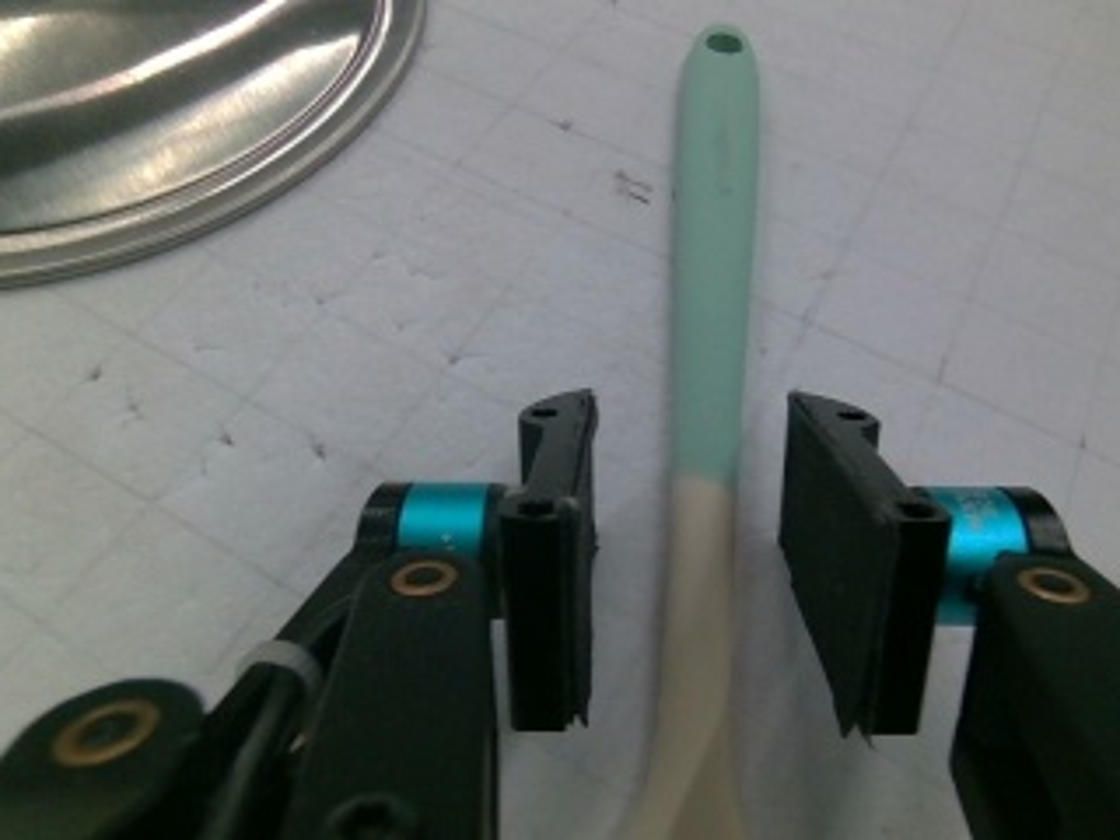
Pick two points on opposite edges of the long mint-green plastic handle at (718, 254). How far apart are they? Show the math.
Actual span ≈ 1.3 cm
Opposite edges: (676, 253), (749, 256)
Span in the image = sqrt((749 - 676)^2 + (256 - 253)^2) = 73 px
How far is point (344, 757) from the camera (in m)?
0.049
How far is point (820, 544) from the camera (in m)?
0.085
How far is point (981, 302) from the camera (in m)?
0.135
